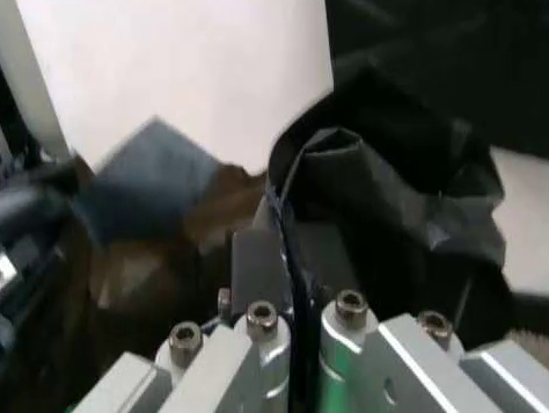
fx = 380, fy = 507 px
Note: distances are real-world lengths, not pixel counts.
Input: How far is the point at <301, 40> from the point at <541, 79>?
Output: 263 millimeters
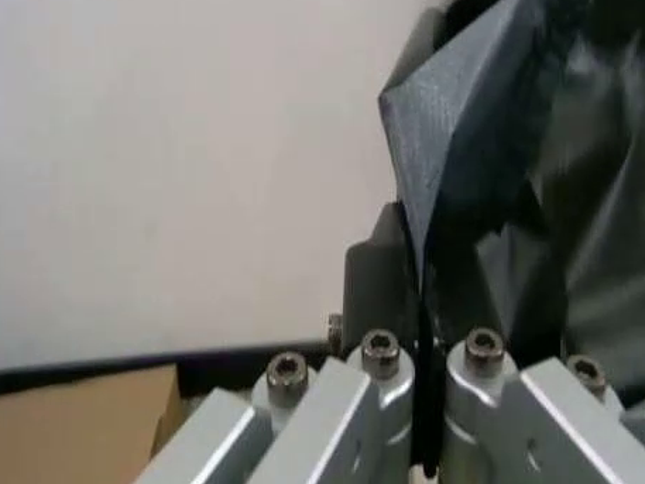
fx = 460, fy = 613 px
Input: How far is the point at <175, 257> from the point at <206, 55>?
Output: 189 millimeters
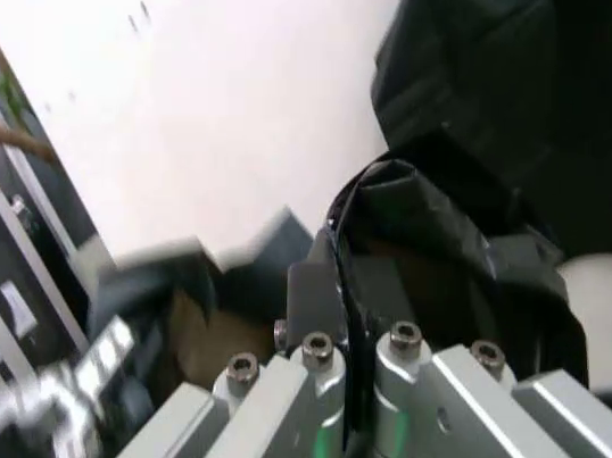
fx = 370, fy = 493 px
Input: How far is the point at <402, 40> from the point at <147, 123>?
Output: 429 millimeters
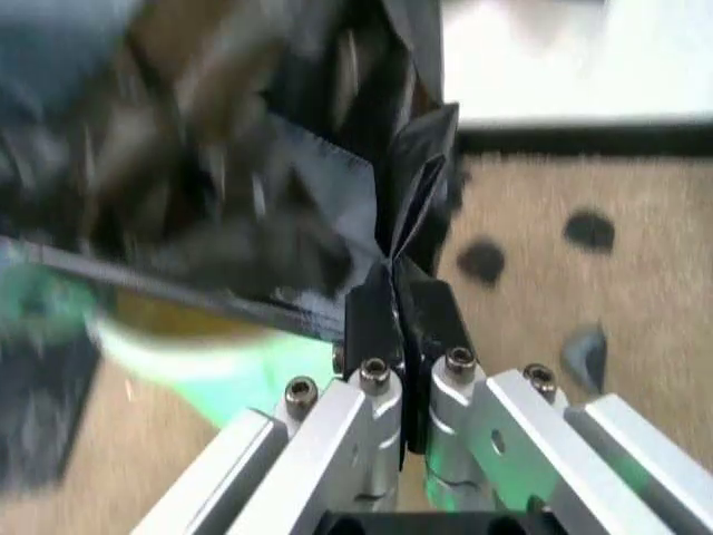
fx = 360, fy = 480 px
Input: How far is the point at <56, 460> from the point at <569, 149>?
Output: 826 millimeters
